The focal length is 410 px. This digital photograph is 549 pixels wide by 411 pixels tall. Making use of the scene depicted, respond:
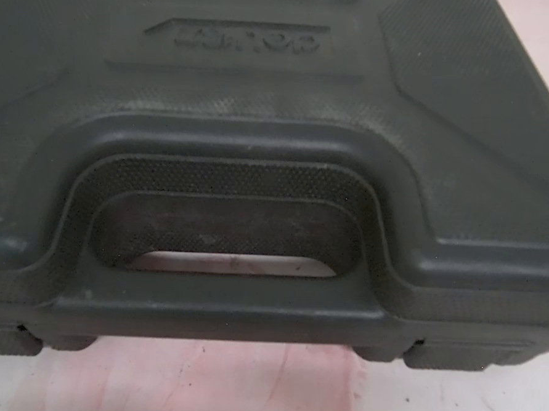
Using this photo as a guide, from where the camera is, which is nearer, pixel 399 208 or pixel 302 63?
pixel 399 208

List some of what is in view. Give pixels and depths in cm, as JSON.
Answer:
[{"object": "black tool case", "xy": [195, 107], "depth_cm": 13.1}]

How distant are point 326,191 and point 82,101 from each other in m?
0.079

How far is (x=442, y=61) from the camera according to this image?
15.6 centimetres

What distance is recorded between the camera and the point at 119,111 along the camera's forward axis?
128 millimetres

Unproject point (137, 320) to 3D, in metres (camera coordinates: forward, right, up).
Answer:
(0.115, -0.039, -0.031)

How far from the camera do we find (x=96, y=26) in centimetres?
15.5

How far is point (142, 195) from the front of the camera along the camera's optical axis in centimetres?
13.6

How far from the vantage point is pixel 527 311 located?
0.365 feet

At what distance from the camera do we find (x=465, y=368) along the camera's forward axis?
14.2 centimetres

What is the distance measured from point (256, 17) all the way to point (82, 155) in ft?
0.276

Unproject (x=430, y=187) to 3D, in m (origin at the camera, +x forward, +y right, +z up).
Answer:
(0.117, 0.043, 0.004)

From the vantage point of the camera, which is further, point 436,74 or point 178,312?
point 436,74

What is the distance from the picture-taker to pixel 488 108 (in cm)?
14.1

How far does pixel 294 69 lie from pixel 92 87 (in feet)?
0.214

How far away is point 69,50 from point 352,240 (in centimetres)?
11.2

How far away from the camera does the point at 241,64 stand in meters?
0.146
